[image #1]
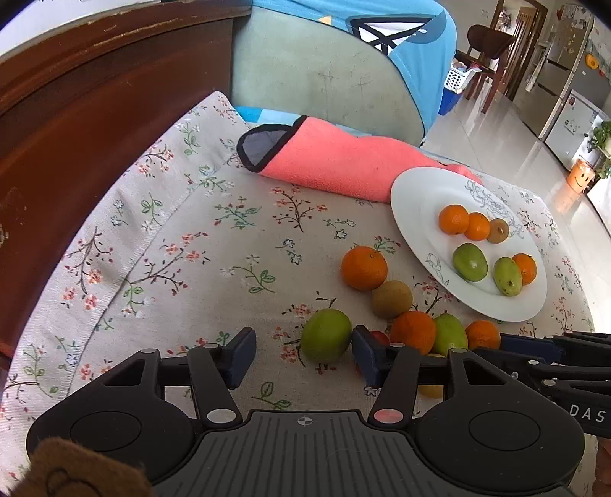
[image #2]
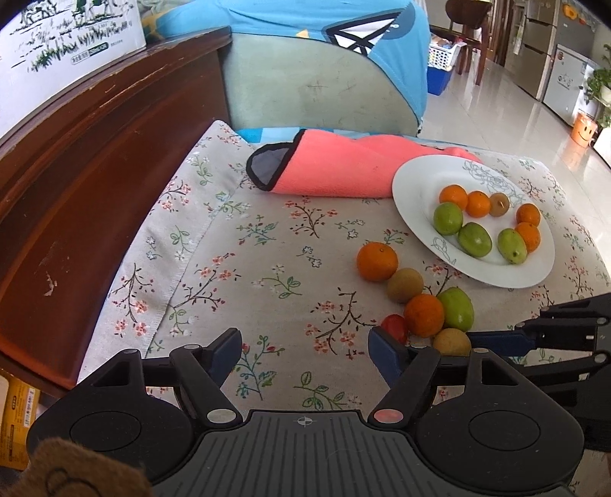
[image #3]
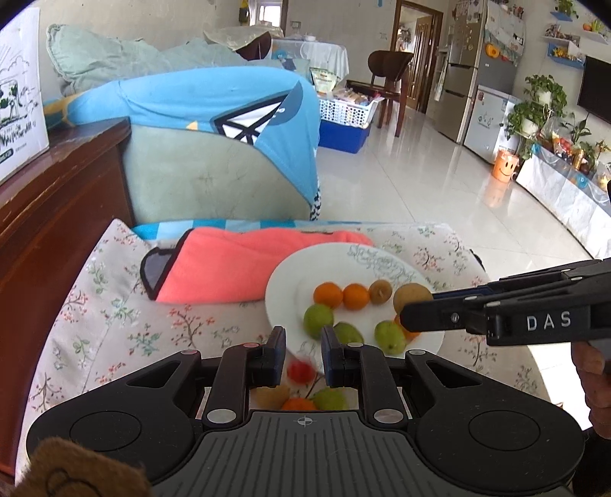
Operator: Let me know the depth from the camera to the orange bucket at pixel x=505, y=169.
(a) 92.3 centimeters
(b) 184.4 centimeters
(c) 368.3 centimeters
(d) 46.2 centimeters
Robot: b
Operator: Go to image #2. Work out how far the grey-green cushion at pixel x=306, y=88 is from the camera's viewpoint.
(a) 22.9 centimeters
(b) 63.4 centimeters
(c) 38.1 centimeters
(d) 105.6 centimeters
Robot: c
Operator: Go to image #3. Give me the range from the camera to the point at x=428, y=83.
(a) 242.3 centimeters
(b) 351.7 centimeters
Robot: b
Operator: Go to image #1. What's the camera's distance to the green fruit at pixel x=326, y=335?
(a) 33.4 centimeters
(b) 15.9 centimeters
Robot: b
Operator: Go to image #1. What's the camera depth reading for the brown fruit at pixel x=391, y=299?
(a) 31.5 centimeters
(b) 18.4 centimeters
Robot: b
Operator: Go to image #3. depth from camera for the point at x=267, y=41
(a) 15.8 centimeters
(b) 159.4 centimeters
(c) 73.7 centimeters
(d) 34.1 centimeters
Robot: b
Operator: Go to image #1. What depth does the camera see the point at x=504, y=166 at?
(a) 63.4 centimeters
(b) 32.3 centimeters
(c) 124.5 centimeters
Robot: c
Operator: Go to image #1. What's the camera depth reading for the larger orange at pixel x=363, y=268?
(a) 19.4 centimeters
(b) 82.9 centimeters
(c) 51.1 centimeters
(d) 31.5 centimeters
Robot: a
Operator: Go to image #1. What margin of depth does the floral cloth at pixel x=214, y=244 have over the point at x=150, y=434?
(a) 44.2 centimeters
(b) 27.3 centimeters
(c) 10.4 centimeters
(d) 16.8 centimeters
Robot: d
